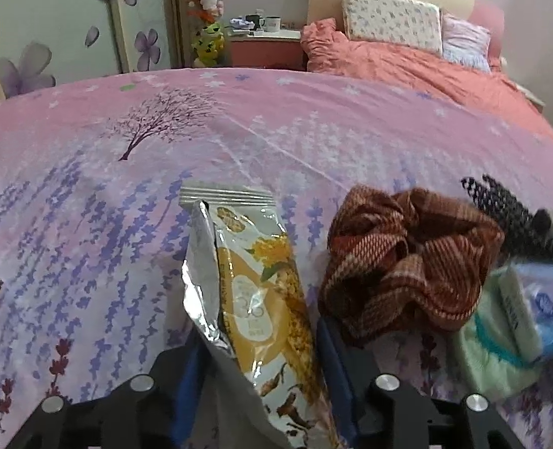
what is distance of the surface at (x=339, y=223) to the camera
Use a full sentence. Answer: From the viewpoint of this photo, the surface at (x=339, y=223) is 0.140 m away.
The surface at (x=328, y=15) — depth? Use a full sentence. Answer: From the look of it, the surface at (x=328, y=15) is 1.634 m from the camera.
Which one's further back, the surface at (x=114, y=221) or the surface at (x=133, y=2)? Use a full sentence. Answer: Of the surface at (x=114, y=221) and the surface at (x=133, y=2), the one with the larger depth is the surface at (x=133, y=2).
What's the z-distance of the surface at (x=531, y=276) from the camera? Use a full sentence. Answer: In this image, the depth of the surface at (x=531, y=276) is roughly 0.120 m.
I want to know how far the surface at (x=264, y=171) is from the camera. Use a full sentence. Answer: Along the camera's viewing axis, the surface at (x=264, y=171) is 0.201 m out.
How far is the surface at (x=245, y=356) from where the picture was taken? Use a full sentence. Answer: Looking through the camera, the surface at (x=245, y=356) is about 0.090 m away.
